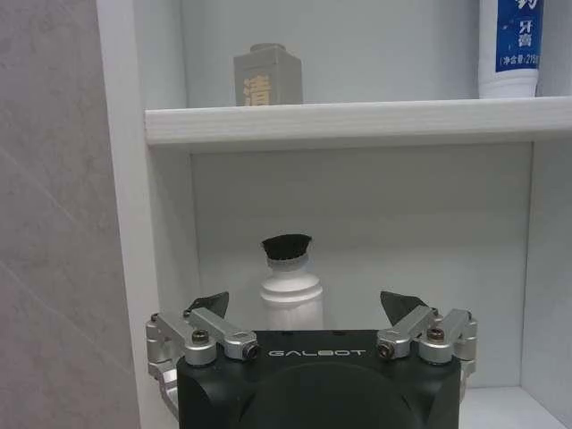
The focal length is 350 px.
i need the depth for the black cap
I need it in inches. -> 9 inches
